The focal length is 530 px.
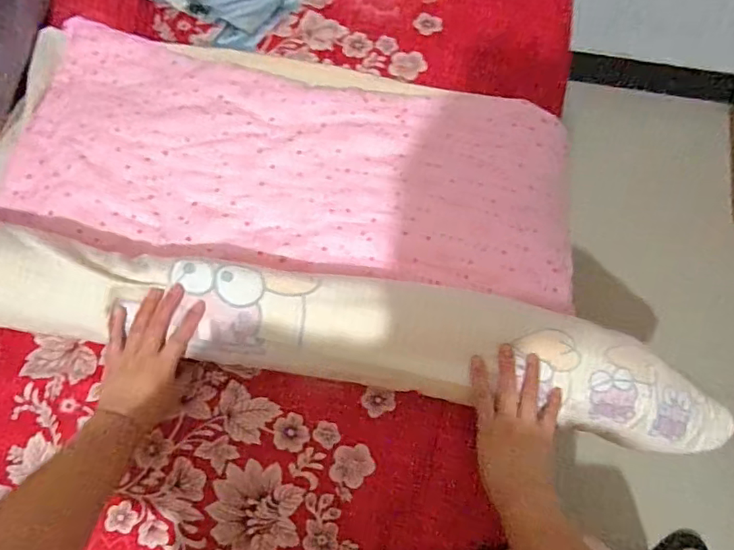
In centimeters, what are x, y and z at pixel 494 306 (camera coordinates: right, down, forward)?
(14.6, 3.7, 60.4)

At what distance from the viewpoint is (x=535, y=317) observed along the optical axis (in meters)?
0.605

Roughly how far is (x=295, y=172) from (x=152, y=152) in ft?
0.646

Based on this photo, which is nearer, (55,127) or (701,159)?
(55,127)

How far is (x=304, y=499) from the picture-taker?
23.76 inches

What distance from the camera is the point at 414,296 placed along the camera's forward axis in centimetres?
60.8

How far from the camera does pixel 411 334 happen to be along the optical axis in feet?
1.990

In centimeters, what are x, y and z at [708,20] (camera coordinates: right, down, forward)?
(84.9, -62.8, 136.6)

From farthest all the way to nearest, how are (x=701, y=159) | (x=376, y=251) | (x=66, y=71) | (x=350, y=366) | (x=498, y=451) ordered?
(x=701, y=159) > (x=66, y=71) > (x=376, y=251) > (x=350, y=366) > (x=498, y=451)

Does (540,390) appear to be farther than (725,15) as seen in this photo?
No

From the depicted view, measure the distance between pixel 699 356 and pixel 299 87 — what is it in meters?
1.114

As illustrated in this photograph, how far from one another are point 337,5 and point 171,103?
0.981 feet

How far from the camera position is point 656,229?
4.539 ft

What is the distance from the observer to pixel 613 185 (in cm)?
145.5

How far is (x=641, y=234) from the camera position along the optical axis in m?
1.412

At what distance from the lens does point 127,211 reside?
706mm

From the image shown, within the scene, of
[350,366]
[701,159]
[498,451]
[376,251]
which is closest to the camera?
[498,451]

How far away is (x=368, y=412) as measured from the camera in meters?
0.641

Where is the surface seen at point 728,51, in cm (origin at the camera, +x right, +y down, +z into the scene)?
(89.0, -54.6, 134.7)

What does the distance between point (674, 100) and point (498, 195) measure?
3.098 feet

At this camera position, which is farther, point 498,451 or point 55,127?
point 55,127

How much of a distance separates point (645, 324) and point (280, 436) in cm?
83.0

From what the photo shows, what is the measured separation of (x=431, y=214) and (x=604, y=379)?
29.2cm
